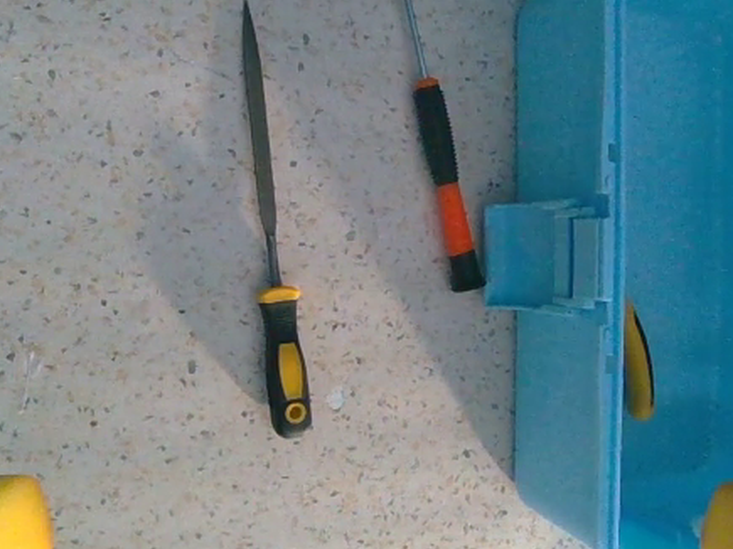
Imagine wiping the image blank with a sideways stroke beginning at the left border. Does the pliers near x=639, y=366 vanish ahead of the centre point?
no
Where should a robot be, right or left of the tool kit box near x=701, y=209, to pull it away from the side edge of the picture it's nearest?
left
